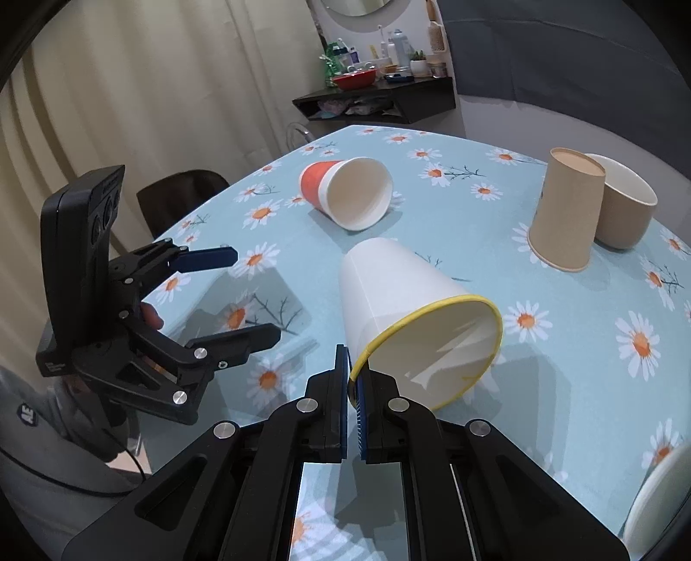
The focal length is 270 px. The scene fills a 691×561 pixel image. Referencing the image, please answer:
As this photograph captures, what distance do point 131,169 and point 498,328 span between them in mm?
1292

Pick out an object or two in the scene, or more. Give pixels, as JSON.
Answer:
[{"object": "beige mug", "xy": [625, 202]}]

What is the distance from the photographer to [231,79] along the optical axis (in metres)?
0.814

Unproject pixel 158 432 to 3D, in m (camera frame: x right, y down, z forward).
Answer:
(-0.156, 0.122, 0.157)

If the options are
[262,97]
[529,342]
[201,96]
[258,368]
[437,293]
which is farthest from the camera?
[262,97]

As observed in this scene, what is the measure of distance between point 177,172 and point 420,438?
127.5 cm

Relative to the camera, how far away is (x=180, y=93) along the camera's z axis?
2.417 feet

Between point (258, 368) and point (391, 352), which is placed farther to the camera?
point (258, 368)

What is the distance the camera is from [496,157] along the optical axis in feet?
1.031

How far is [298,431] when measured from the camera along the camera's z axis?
0.224ft

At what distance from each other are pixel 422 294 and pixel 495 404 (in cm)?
9.1

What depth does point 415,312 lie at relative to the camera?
9.0cm

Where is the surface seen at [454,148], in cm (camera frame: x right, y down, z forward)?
(17.5, -22.0, 35.4)

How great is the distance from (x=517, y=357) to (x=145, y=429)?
298 mm

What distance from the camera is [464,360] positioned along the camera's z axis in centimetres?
12.6

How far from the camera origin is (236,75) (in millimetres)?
811

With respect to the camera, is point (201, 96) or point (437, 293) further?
point (201, 96)

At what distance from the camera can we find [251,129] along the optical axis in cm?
100.0
